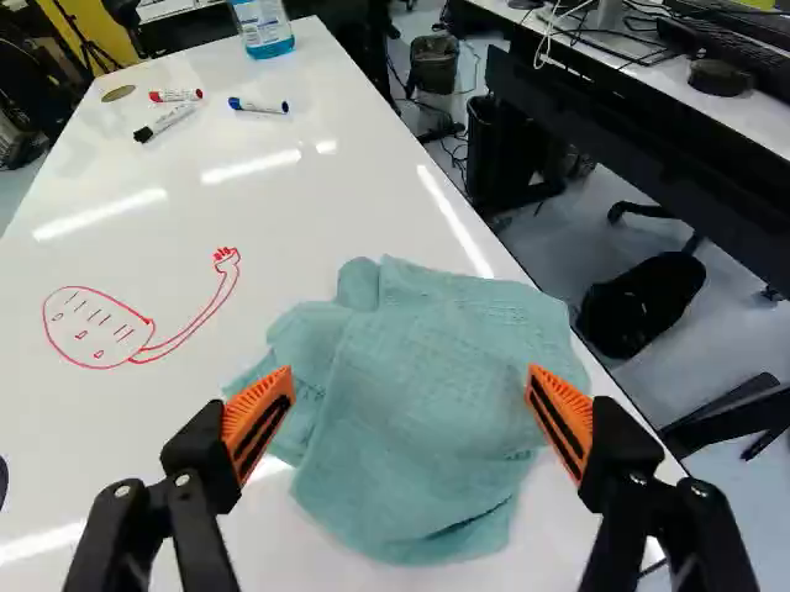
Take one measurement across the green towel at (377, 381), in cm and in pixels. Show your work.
Actual size: about 20.5 cm
Edges: (271, 324), (530, 465)
Apparent size = sqrt((530 - 271)^2 + (465 - 324)^2) = 295 px
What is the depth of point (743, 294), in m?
1.098
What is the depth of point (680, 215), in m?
0.509
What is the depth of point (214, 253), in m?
0.320
